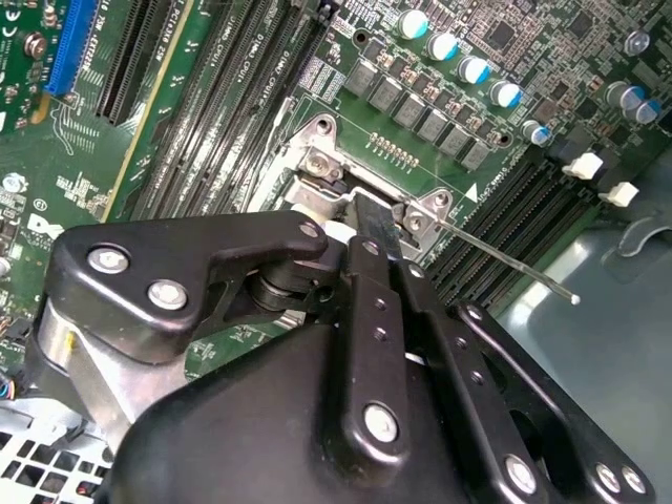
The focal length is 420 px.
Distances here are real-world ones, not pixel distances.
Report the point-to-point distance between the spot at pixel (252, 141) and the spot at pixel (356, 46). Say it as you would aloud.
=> Fifty millimetres
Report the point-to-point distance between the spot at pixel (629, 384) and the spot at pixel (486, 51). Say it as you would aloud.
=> One hundred twenty-four millimetres
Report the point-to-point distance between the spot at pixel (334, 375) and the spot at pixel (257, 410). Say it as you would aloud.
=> Sixteen millimetres
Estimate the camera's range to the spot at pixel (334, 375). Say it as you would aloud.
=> Seventy-two millimetres
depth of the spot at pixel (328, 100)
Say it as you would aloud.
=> One hundred fifty millimetres
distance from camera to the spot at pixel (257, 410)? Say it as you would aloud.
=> Sixty-two millimetres
